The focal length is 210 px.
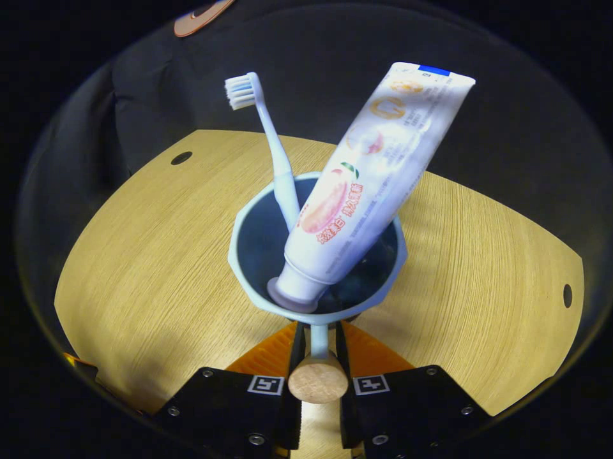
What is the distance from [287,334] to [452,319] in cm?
20.1

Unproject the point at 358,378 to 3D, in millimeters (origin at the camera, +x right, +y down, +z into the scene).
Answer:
(20, 69, 60)

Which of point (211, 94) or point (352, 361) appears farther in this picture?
point (211, 94)

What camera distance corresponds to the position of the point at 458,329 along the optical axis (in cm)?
16.4

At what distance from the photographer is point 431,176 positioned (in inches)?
12.81

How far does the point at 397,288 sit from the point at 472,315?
0.120m

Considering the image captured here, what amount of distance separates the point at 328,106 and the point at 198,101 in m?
0.339

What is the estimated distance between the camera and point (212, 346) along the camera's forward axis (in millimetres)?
178

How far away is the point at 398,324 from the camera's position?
185 mm

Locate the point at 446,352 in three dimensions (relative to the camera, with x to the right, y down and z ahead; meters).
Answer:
(0.158, 0.160, 0.150)

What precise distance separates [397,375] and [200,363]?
22.0cm

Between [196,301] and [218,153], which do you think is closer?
[196,301]

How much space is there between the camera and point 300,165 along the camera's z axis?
0.364m

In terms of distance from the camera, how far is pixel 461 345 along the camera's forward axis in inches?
5.89

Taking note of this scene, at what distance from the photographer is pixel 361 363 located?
0.076m

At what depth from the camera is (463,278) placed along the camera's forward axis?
20.4 cm

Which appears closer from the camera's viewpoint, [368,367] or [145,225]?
[368,367]

